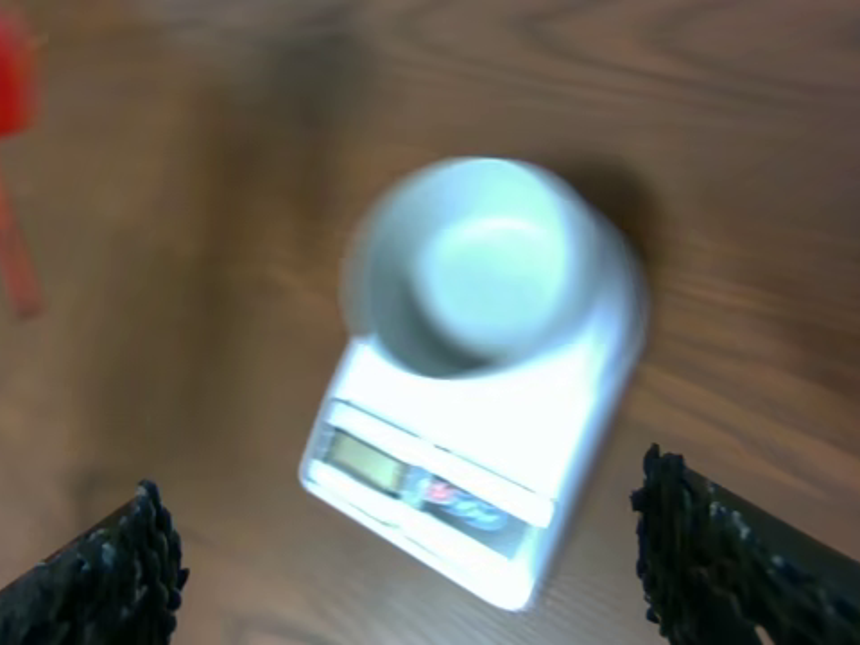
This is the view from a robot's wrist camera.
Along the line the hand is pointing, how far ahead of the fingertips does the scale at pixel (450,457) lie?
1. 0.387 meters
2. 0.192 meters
2
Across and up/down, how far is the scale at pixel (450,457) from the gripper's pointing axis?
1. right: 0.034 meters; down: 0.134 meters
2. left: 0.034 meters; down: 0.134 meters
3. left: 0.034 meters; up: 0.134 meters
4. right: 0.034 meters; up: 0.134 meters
1
